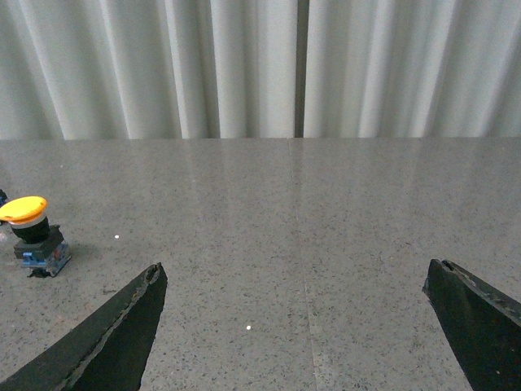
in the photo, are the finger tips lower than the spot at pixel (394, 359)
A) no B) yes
A)
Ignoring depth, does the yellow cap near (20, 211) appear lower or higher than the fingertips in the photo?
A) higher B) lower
A)
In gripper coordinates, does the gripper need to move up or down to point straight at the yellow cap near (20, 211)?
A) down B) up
A)
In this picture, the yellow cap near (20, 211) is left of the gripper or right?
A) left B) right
A)
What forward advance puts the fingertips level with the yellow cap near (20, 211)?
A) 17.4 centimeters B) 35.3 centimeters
A)
